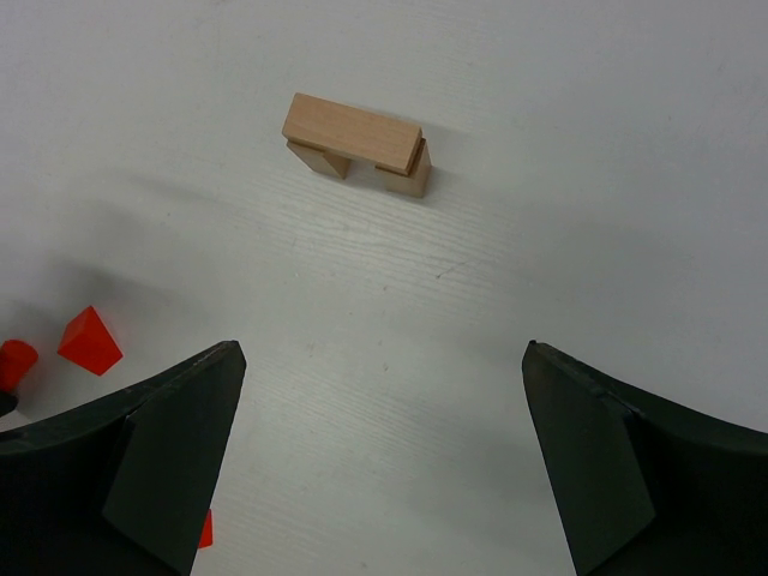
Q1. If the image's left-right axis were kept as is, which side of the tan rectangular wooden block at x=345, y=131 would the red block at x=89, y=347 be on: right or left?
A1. left

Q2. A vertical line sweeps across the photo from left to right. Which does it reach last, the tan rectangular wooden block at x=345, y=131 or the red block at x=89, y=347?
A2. the tan rectangular wooden block

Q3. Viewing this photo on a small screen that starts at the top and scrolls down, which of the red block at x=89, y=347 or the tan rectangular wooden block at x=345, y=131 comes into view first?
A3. the tan rectangular wooden block

